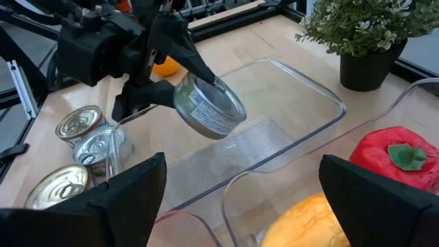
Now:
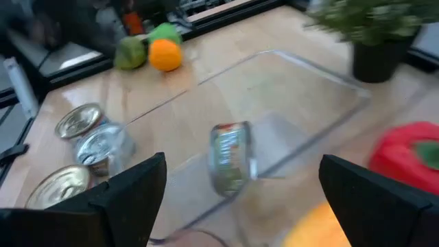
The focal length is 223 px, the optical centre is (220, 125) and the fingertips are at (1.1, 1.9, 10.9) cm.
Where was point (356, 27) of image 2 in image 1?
[344, 39]
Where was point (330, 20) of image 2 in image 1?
[321, 32]
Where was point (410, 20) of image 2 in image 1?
[392, 35]
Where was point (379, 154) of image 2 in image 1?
[358, 154]
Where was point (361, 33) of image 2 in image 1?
[348, 44]
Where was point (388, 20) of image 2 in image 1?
[373, 34]
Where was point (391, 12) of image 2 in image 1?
[375, 26]
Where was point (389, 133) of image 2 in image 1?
[368, 136]
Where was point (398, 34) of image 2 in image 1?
[381, 47]
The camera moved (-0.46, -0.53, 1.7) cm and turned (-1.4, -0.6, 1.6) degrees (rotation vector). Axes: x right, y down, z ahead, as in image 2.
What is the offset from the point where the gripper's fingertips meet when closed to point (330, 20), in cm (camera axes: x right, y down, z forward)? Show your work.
In image 1: (321, 32)
Lens distortion: small
With the camera's turn undone = (321, 32) rotated by (1.4, 0.6, -1.6) degrees = (322, 22)
Parallax in x = 322 - 330 = -8 px, too small to triangulate
Estimated depth ≈ 28.0 cm
Right of the camera ≈ 14.0 cm
Down from the camera ≈ -13.2 cm
Offset = (right, down, depth) - fingertips = (14.0, -13.2, 28.0) - (1.1, 1.9, 10.9) = (12.9, -15.1, 17.1) cm
Between the fingers? no
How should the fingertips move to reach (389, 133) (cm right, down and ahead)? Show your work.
In image 1: (368, 136)
Lens distortion: small
With the camera's turn undone = (368, 136) rotated by (1.4, 0.6, -1.6) degrees = (371, 126)
Parallax in x = 371 - 389 = -18 px
Pixels from centre = 371 - 220 = 151 px
Depth = (focal length × move right - pixels from centre × move ahead) / parallax = (223 × (-0.46) - 151 × 1.7) / (-18) = (-102.58 - 256.7) / (-18) = -359.28 / (-18) = 20.0 cm
Right of the camera = (x - centre x) × depth / focal length = (389 - 220) × 20.0 / 223 = 15.2 cm
Down from the camera = (y - centre y) × depth / focal length = (133 - 125) × 20.0 / 223 = 0.7 cm
Offset = (right, down, depth) - fingertips = (15.2, 0.7, 20.0) - (1.1, 1.9, 10.9) = (14.1, -1.2, 9.1) cm
Between the fingers? no
